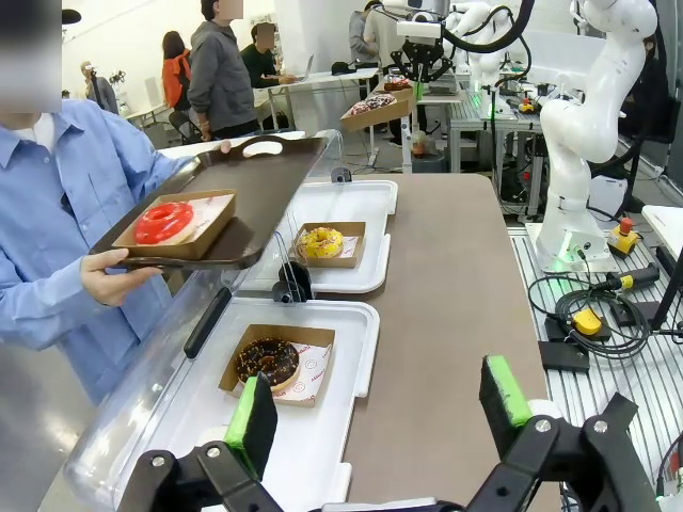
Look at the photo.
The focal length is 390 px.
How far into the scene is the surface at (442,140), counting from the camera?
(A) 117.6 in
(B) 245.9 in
A
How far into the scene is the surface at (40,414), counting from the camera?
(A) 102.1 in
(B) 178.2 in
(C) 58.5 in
C
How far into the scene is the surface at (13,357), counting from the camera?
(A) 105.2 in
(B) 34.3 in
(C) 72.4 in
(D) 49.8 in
C
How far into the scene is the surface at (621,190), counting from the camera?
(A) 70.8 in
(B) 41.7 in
A
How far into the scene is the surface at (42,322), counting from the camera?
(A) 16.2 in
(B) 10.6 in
A
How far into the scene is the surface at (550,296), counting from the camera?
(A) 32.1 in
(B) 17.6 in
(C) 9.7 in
A
